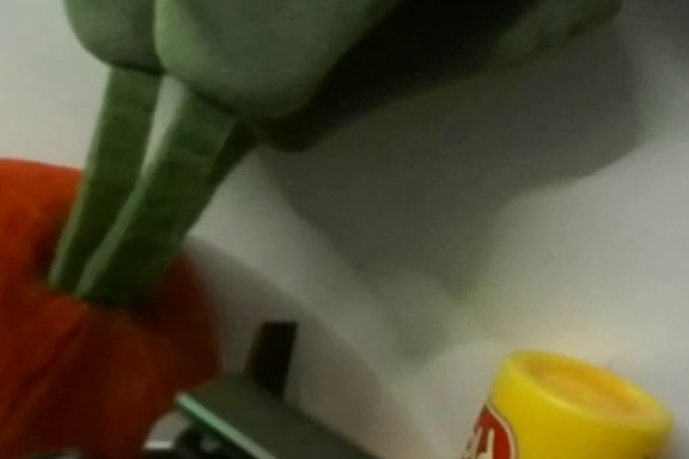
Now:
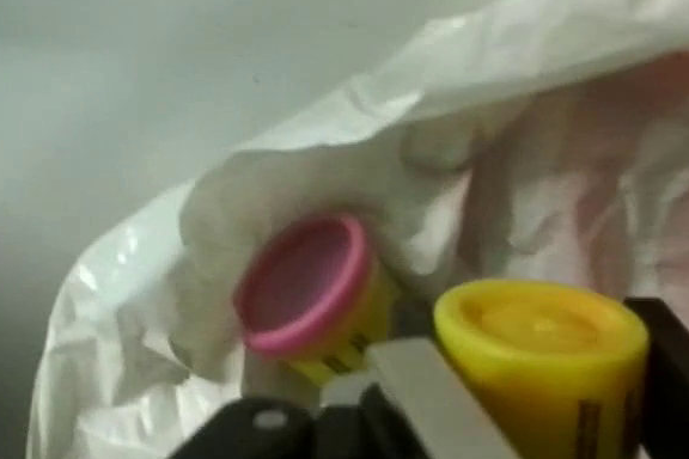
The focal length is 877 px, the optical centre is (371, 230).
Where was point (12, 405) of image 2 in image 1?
out of view
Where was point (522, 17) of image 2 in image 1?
out of view
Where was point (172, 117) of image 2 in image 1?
out of view
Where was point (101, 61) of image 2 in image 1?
out of view
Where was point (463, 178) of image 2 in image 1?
out of view
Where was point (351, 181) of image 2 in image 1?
out of view
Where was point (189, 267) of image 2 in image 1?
out of view
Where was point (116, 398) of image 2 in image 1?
out of view
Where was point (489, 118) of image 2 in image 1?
out of view
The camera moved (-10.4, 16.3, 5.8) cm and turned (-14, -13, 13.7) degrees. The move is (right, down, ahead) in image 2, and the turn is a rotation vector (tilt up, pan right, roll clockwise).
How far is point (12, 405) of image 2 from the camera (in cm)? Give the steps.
Match in image 1: out of view, so can't triangulate
Depth ~ 35.6 cm
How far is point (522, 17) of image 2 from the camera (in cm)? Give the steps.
Match in image 1: out of view, so can't triangulate
Depth ~ 20.8 cm
